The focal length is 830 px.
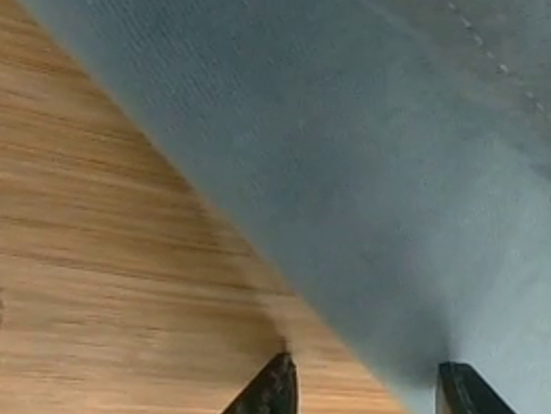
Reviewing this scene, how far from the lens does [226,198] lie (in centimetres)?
12.3

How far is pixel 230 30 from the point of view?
10.8 cm

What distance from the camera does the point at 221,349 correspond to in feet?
0.46

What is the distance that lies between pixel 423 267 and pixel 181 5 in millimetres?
62

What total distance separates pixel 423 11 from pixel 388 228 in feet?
0.12

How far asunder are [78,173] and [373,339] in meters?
0.06

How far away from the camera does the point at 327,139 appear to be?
122mm

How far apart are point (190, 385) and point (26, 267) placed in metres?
0.04

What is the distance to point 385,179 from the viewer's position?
0.13m

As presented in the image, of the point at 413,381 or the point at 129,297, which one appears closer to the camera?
the point at 129,297

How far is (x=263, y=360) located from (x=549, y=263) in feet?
0.18

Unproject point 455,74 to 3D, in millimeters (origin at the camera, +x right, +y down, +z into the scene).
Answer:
(26, -19, 120)

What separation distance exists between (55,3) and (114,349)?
0.06 meters

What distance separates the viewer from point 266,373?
0.14 meters

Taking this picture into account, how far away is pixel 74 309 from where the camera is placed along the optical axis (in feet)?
0.42

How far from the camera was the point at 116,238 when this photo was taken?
0.12 meters

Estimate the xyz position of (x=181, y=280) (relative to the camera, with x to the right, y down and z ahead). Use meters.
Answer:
(-0.014, 0.012, 0.130)

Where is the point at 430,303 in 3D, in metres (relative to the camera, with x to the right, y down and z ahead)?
(0.028, 0.017, 0.146)

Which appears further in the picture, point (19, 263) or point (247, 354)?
point (247, 354)

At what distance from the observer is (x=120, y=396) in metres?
0.14
